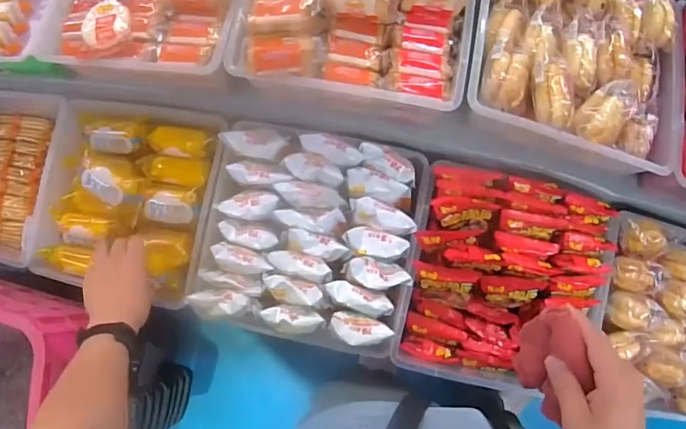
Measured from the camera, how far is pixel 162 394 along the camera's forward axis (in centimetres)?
100.6

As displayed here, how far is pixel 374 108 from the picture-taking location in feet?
2.346

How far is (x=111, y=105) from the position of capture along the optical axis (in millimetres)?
799

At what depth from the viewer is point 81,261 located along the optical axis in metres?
0.763

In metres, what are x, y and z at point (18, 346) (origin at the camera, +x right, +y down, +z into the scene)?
(-0.549, 0.216, 0.751)

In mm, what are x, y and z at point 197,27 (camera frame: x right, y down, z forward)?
(-188, -255, 657)

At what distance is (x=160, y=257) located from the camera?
742 mm

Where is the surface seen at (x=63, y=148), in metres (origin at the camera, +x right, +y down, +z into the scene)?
(-0.454, -0.119, 0.775)

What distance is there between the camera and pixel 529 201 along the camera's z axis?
70.6 cm

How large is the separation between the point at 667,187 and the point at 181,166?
78.7 centimetres

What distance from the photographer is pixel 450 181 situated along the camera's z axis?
727 mm

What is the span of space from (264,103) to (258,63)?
5.21 inches

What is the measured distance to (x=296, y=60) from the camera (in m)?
0.616

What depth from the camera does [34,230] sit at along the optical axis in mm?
756

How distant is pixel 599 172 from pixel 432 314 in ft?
1.120

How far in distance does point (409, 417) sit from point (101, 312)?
39.5 centimetres
